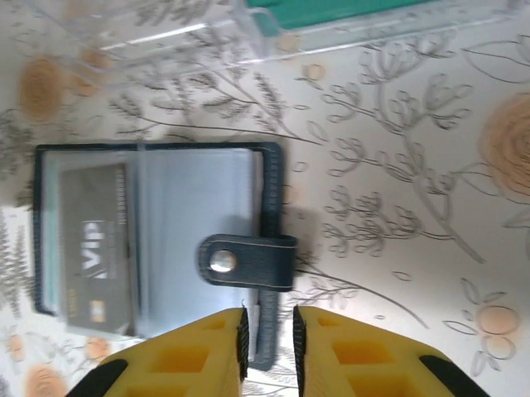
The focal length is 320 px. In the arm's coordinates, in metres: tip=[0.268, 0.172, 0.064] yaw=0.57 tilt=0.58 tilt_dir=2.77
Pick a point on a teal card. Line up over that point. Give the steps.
Teal card: at (330, 12)
Spot straight below the gripper: (313, 281)
Gap right in the picture ≈ 0.012 m
Gap up in the picture ≈ 0.112 m
Picture right, in the arm's axes = (cos(yaw), sin(yaw)) = (cos(0.57), sin(0.57)) = (0.842, 0.540)
Picture up, in the arm's axes = (-sin(yaw), cos(yaw)) = (-0.540, 0.842)
Move = gap right * picture right + gap up * picture up = 0.012 * (0.842, 0.540) + 0.112 * (-0.540, 0.842) = (-0.050, 0.101) m
Target = tip + move = (0.268, 0.172) + (-0.050, 0.101) = (0.218, 0.273) m
Length of the move = sqrt((-0.050)^2 + 0.101^2) = 0.113 m
Lined up already (within 0.02 m)? 0.113 >= 0.02, so no
